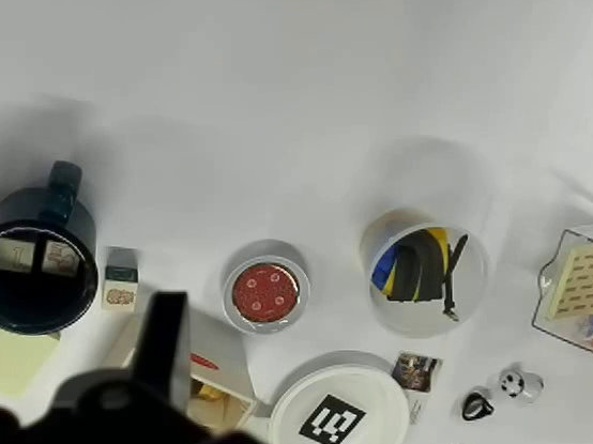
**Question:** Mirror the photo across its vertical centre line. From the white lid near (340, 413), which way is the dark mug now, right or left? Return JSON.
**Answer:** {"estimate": "right"}

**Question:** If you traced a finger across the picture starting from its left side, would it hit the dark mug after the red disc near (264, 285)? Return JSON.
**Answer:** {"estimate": "no"}

